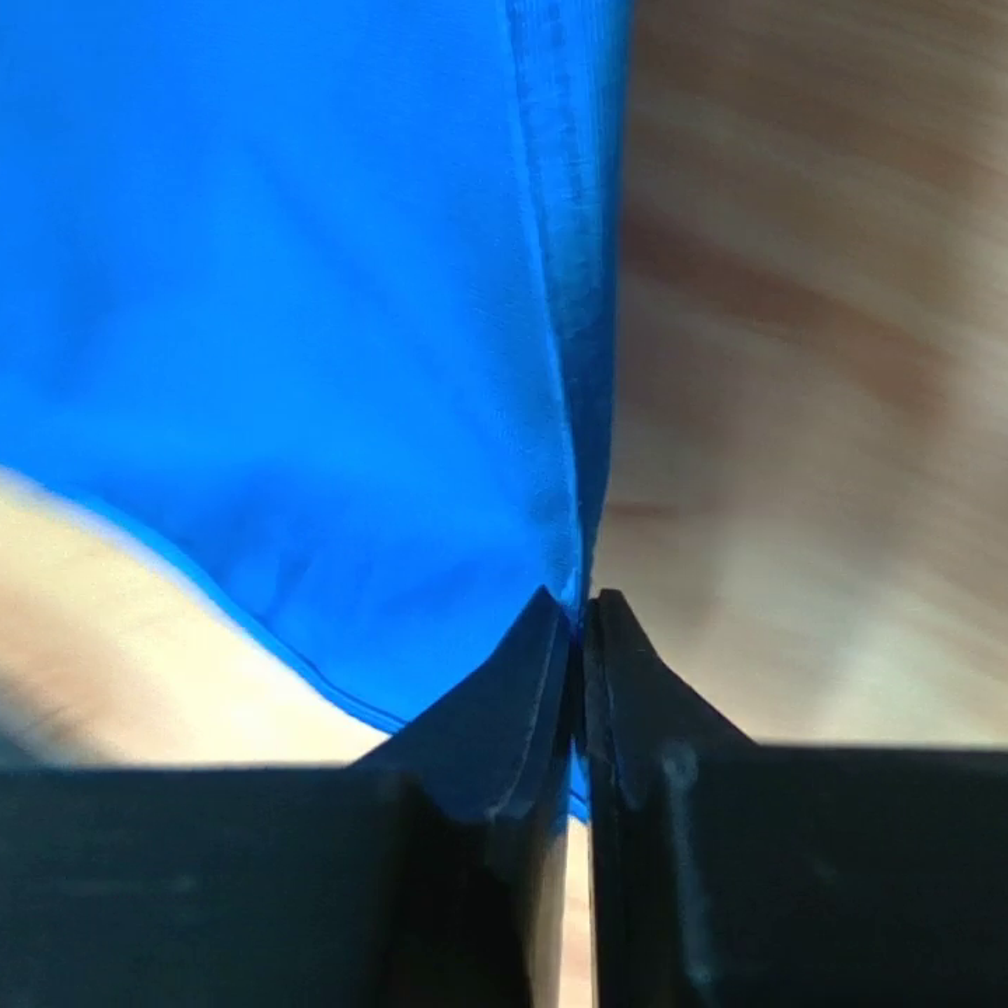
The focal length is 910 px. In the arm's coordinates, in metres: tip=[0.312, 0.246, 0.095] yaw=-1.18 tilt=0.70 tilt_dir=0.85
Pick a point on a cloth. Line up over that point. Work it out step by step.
Cloth: pixel (181, 242)
Spot straight below the gripper: (693, 489)
Gap right in the picture: about -0.147 m
Gap up in the picture: about 0.060 m
Picture right, in the arm's axes = (cos(yaw), sin(yaw)) = (cos(-1.18), sin(-1.18)) = (0.381, -0.925)
Picture up, in the arm's axes = (-sin(yaw), cos(yaw)) = (0.925, 0.381)
Move = gap right * picture right + gap up * picture up = -0.147 * (0.381, -0.925) + 0.060 * (0.925, 0.381) = (-0.001, 0.159) m
New position = tip + move = (0.312, 0.246) + (-0.001, 0.159) = (0.311, 0.405) m
Length of the move = sqrt((-0.001)^2 + 0.159^2) = 0.159 m
Already lined up (within 0.02 m)? 0.159 >= 0.02, so no
